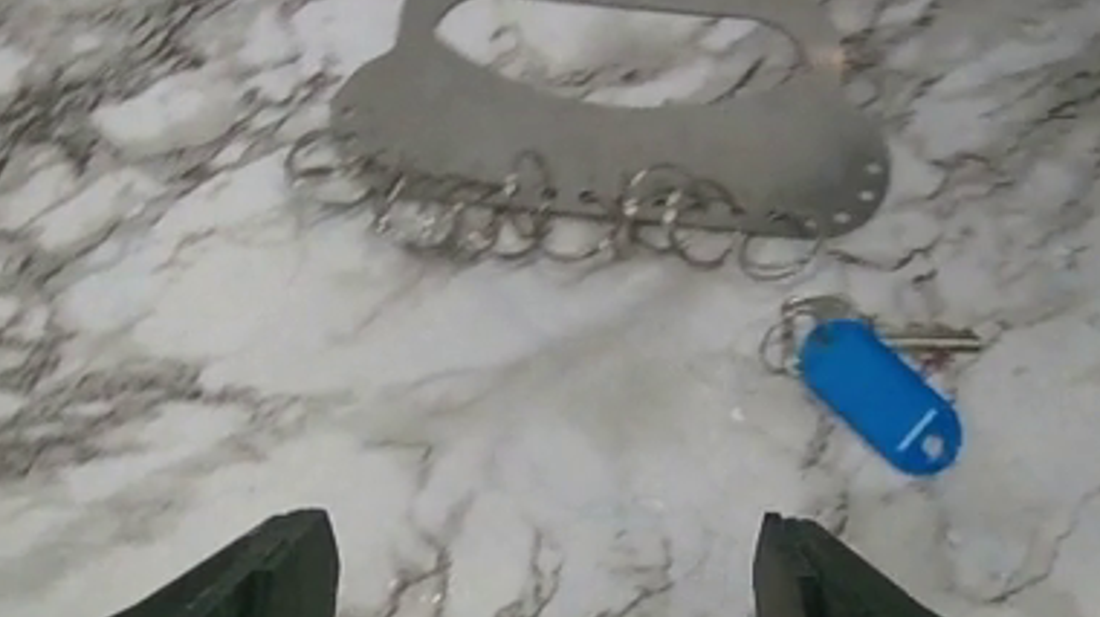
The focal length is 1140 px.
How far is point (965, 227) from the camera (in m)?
0.307
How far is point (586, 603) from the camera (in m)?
0.281
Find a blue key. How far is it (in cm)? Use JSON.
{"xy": [852, 372], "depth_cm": 28.9}
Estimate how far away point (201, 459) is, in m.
0.287
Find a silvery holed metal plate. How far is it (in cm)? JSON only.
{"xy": [788, 157], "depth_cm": 30.9}
